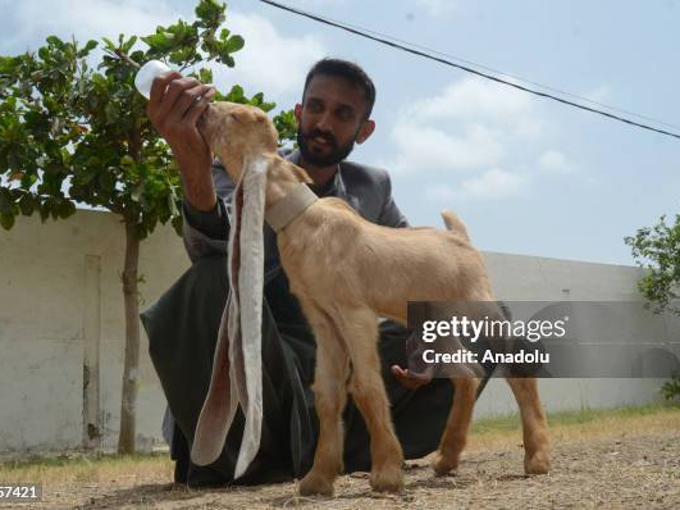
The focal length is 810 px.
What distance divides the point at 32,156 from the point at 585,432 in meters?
4.73

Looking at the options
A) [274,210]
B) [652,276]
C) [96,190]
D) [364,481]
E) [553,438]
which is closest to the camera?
[274,210]

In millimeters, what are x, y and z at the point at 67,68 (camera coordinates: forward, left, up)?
(6823, 2295, 1568)

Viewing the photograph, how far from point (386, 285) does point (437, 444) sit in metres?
1.40

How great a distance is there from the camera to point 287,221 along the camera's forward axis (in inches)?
101

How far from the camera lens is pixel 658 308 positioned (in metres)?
12.1

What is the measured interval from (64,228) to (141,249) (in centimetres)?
79

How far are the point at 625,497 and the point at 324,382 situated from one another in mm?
939

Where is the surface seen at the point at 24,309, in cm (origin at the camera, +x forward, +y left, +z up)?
(718, 279, -48)

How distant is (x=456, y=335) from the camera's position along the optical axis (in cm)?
292

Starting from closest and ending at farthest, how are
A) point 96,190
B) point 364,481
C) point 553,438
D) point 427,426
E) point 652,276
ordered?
1. point 364,481
2. point 427,426
3. point 553,438
4. point 96,190
5. point 652,276

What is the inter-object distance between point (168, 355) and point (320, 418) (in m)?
0.84

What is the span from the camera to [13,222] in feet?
21.5

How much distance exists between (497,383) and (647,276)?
344 cm

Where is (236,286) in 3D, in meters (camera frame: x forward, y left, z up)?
(2.47, 0.32, -0.10)

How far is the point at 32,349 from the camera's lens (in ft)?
23.6

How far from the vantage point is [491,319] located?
9.38ft

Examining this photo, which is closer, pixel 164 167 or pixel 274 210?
pixel 274 210

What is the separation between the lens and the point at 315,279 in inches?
98.1

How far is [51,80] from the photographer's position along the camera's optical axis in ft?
22.5

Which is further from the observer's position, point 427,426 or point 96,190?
point 96,190

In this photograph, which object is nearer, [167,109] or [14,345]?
[167,109]

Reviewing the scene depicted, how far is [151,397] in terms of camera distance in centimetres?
784
